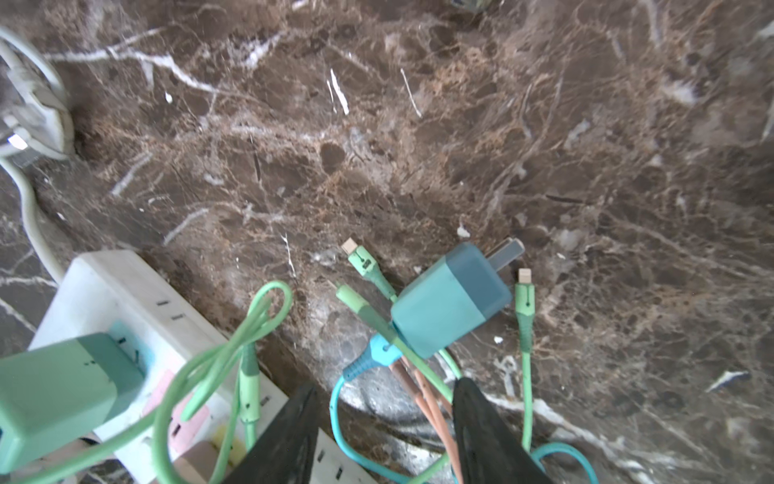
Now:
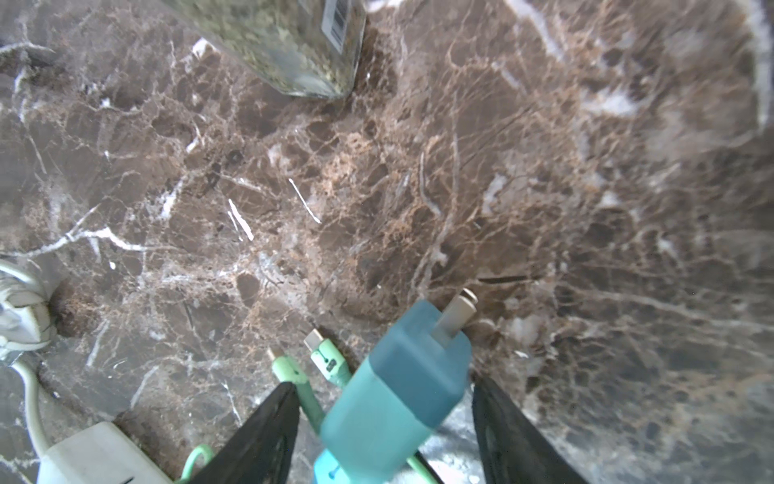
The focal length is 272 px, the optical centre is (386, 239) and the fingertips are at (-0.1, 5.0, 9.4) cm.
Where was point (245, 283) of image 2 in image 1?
[330, 152]
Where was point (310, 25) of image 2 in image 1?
out of view
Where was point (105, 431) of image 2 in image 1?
[134, 257]
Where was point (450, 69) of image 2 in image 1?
[573, 23]
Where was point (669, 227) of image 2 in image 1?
[687, 190]
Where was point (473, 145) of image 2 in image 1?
[573, 91]
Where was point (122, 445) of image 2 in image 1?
[153, 273]
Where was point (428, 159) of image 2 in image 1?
[534, 90]
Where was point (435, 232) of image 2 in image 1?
[522, 151]
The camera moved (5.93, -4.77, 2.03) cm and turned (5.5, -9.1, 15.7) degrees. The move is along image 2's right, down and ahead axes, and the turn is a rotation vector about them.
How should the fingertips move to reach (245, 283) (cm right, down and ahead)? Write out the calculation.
Same point in image 1: (330, 152)
Lens distortion: small
Without the rotation = (330, 152) rotated by (-5.5, 9.1, -15.7) degrees = (357, 193)
Parallax in x = 357 - 245 = 112 px
Pixels from centre = 357 - 386 = -29 px
Depth = (focal length · move right - pixels from centre · move ahead) / parallax = (272 · 5.93 - (-29) · 2.03) / 112 = (1612.96 - (-58.87)) / 112 = 1671.83 / 112 = 14.9 cm
Right of the camera = (x - centre x) · depth / focal length = (245 - 386) · 14.9 / 272 = -7.7 cm
Down from the camera = (y - centre y) · depth / focal length = (283 - 239) · 14.9 / 272 = 2.4 cm
From the fingertips = (right, down, depth) - fingertips = (-7.7, 2.4, 14.9) - (-0.1, 5.0, 9.4) = (-7.6, -2.6, 5.5) cm
Is that point where the fingertips would close? no
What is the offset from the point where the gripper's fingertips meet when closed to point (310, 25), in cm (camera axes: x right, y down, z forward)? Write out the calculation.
Same point in image 1: out of view, so can't triangulate
Estimated depth ≈ 9.1 cm
Right of the camera ≈ -2.5 cm
Down from the camera ≈ -6.7 cm
From the fingertips = (right, down, depth) - fingertips = (-2.5, -6.7, 9.1) - (-0.1, 5.0, 9.4) = (-2.4, -11.7, -0.3) cm
Is that point where the fingertips would close? no
